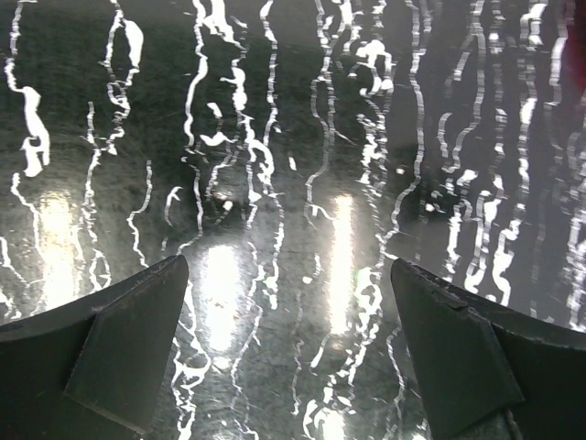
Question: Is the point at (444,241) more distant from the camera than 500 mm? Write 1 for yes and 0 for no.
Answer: 0

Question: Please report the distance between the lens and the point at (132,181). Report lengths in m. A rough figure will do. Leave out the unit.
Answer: 0.24

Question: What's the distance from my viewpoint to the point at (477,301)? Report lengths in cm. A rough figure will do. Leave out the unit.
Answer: 10

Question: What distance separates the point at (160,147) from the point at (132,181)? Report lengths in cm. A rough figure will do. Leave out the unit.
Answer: 3

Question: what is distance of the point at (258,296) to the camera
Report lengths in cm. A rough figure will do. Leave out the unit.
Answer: 28

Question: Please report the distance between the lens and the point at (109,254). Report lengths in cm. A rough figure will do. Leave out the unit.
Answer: 24

